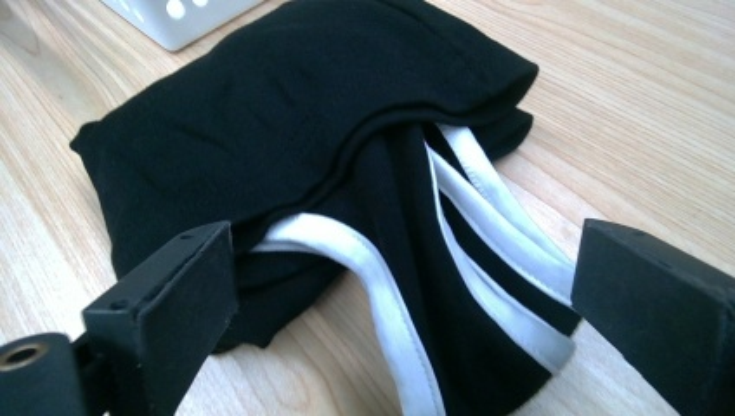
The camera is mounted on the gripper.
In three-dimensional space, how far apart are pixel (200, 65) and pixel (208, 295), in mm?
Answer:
~114 millimeters
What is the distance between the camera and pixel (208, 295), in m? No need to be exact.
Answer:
It's roughly 0.07 meters from the lens.
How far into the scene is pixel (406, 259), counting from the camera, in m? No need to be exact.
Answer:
It's 0.11 meters away.
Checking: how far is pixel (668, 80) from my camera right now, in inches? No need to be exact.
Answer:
7 inches from the camera.
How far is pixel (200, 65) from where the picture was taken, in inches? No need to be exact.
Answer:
Maybe 6 inches.
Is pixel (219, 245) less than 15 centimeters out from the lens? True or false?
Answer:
true
